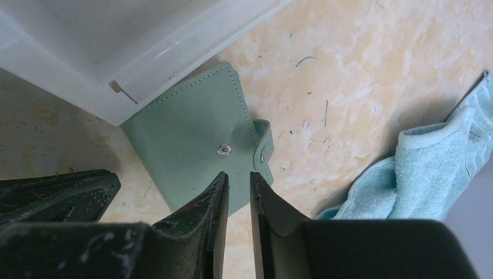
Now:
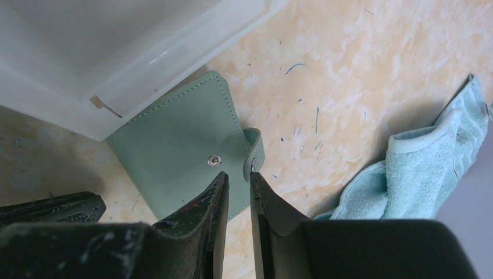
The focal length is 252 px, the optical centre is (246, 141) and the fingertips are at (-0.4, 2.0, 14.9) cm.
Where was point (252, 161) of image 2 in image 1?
[261, 152]
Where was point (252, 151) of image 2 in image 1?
[261, 142]
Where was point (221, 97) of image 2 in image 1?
[232, 87]
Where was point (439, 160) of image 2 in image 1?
[451, 157]
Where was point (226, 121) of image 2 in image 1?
[236, 111]
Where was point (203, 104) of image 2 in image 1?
[214, 94]
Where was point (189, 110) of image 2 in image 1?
[201, 99]
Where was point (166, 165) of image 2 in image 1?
[178, 153]
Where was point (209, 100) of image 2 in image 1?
[220, 90]
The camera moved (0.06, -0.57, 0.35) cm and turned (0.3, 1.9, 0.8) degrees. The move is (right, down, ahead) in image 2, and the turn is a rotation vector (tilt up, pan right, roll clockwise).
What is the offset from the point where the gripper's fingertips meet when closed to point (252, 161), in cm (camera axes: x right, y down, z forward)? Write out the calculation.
In image 1: (261, 152)
Lens distortion: small
Corrected for the turn = (261, 152) rotated by (-0.3, -1.9, -0.8) degrees = (253, 153)
Disparity in y = 153 − 161 = -8 px, too small to triangulate
Depth ≈ 15.7 cm
Right of the camera = (x − centre x) × depth / focal length = (252 − 246) × 15.7 / 252 = 0.4 cm
Down from the camera = (y − centre y) × depth / focal length = (161 − 141) × 15.7 / 252 = 1.2 cm
Offset = (right, down, depth) − fingertips = (0.4, 1.2, 15.7) − (-0.4, 2.0, 14.9) = (0.8, -0.8, 0.8) cm
Between the fingers? maybe
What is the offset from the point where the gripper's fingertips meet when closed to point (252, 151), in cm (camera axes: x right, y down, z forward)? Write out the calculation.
In image 1: (261, 142)
Lens distortion: small
Corrected for the turn = (261, 142) rotated by (-0.3, -1.9, -0.8) degrees = (253, 143)
Disparity in y = 143 − 151 = -8 px, too small to triangulate
Depth ≈ 15.5 cm
Right of the camera = (x − centre x) × depth / focal length = (252 − 246) × 15.5 / 252 = 0.4 cm
Down from the camera = (y − centre y) × depth / focal length = (151 − 141) × 15.5 / 252 = 0.6 cm
Offset = (right, down, depth) − fingertips = (0.4, 0.6, 15.5) − (-0.4, 2.0, 14.9) = (0.8, -1.4, 0.6) cm
Between the fingers? maybe
